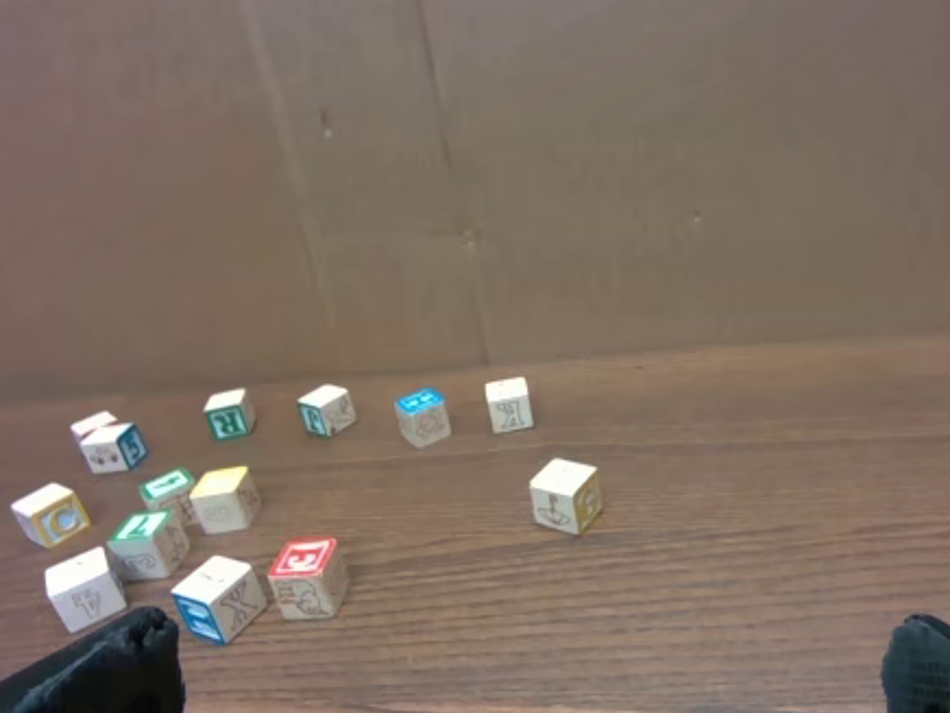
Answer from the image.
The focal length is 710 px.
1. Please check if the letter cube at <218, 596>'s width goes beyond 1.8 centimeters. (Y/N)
Y
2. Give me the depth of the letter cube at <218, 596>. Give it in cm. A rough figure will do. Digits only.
36
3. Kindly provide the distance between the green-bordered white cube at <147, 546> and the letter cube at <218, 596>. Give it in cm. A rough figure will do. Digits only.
9
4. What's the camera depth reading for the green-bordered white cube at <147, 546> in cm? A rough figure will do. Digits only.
42
